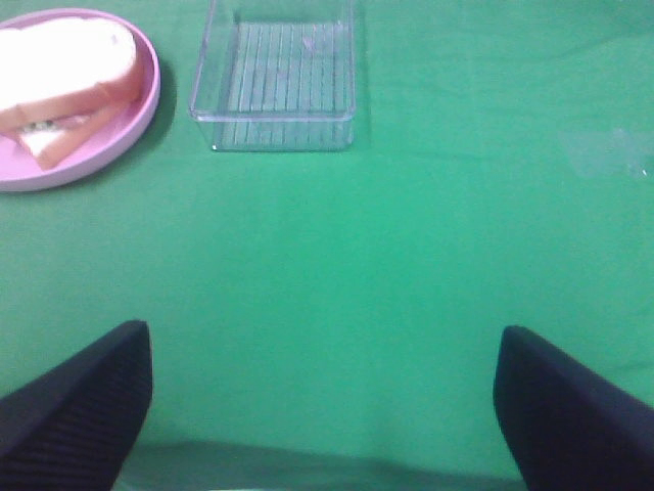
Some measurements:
How far does the camera sit from pixel (625, 128)? About 44.3 cm.
Would you say pixel (271, 166) sits under 20 cm away from the camera? Return a boolean. False
Distance of pixel (35, 355) relative to pixel (541, 392)? About 34.3 cm.
Pixel (11, 354) is how far from the camera? About 34.5 cm.
In terms of depth, which comes first from the camera: pixel (367, 314) or pixel (541, 392)? Pixel (541, 392).
Estimate the distance between the camera and pixel (35, 355). About 34.4 cm.
For this image, determine the depth of pixel (273, 232). About 39.2 cm.
